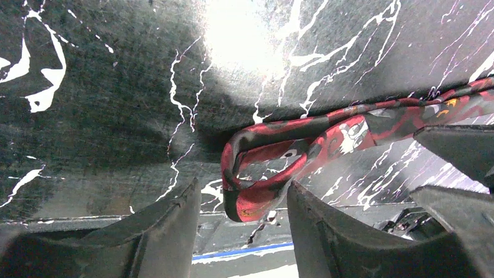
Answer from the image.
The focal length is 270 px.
> How far to the left or right of where the gripper is pointing is the limp red-and-black patterned fabric necktie in mm? A rough figure will do.
85 mm to the right
> From the fingertips, how far forward (along the gripper axis) is the limp red-and-black patterned fabric necktie in mm? A rough figure will do.
54 mm
